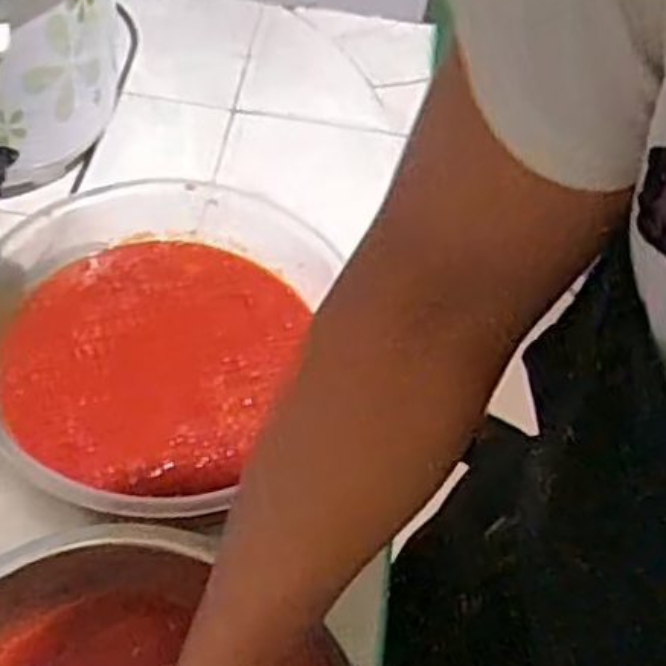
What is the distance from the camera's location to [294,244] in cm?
76.3

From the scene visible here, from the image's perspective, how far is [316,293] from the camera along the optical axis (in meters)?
0.745

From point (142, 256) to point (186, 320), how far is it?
76 millimetres

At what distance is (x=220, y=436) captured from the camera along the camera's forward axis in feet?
2.118

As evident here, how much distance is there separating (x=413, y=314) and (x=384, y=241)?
0.117 feet

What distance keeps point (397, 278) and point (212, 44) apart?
0.704m

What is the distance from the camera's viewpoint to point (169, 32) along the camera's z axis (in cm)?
102.2

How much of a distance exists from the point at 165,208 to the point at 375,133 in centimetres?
30.3

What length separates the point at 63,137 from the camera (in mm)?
823

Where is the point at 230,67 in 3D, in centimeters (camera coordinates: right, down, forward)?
(-11.7, -28.9, 101.1)

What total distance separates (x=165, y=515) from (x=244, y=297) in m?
0.227

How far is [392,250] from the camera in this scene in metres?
0.401

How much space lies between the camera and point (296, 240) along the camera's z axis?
30.05 inches

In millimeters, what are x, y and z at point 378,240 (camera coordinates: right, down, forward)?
(17, -39, 401)

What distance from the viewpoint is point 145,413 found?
25.45 inches

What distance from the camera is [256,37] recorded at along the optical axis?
1031 millimetres

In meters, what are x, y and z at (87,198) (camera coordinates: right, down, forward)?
(-0.196, -0.106, 0.709)

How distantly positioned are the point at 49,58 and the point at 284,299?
0.935 ft
